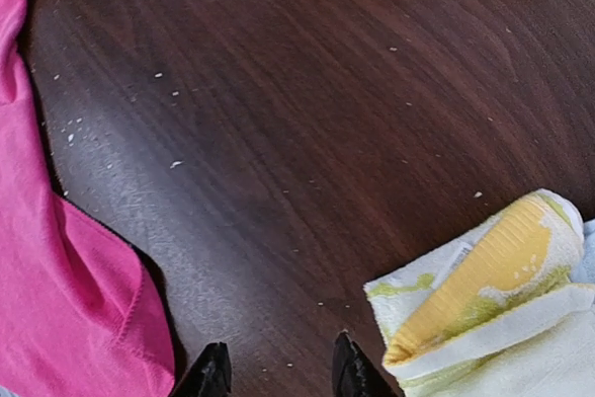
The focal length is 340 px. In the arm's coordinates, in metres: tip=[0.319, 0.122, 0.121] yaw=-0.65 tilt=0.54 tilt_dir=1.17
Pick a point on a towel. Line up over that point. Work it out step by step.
Towel: pixel (486, 323)
Where the gripper would land: (308, 283)
Gap right in the image ≈ 0.092 m
Gap up in the image ≈ -0.015 m
Image right, in the arm's axes = (cos(yaw), sin(yaw)) = (cos(-0.65), sin(-0.65)) = (0.796, -0.605)
Image up, in the arm's axes = (-sin(yaw), cos(yaw)) = (0.605, 0.796)
Move = gap right × image right + gap up × image up = 0.092 × (0.796, -0.605) + (-0.015) × (0.605, 0.796) = (0.064, -0.068) m
Target = tip + move = (0.319, 0.122) + (0.064, -0.068) = (0.383, 0.054) m
Length of the move = √(0.064² + (-0.068)²) = 0.093 m
Lined up before the move (within 0.02 m)? 0.093 ≥ 0.02, so no
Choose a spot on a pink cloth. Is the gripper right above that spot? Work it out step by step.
Pink cloth: pixel (59, 299)
Where the gripper would land: (308, 283)
Gap right in the image ≈ -0.203 m
Gap up in the image ≈ -0.030 m
Image right, in the arm's axes = (cos(yaw), sin(yaw)) = (cos(-0.65), sin(-0.65)) = (0.796, -0.605)
Image up, in the arm's axes = (-sin(yaw), cos(yaw)) = (0.605, 0.796)
Move = gap right × image right + gap up × image up = -0.203 × (0.796, -0.605) + (-0.030) × (0.605, 0.796) = (-0.180, 0.099) m
Target = tip + move = (0.319, 0.122) + (-0.180, 0.099) = (0.139, 0.221) m
Length of the move = √((-0.180)² + 0.099²) = 0.205 m
Lined up (within 0.02 m)? 0.205 ≥ 0.02, so no
